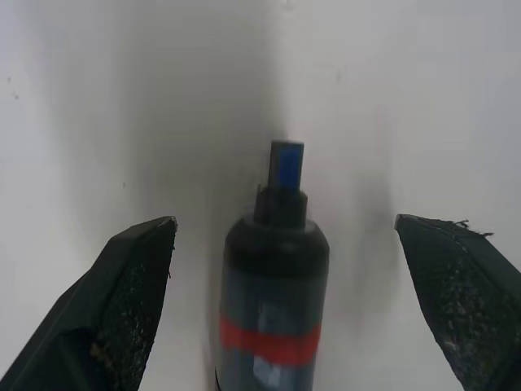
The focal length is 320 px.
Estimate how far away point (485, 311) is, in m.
0.06
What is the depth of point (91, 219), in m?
0.11
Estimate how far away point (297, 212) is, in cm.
9.2
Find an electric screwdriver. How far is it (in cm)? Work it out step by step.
Position in the image: (273, 318)
Edge pixels: (222, 263), (328, 271)
Size in pixels = √((328 − 222)² + (271 − 263)²) = 106 px
Actual size ≈ 3.1 cm
Distance = focal length × actual size ÷ size in pixels = 320 × 3.1 ÷ 106 = 9.4 cm
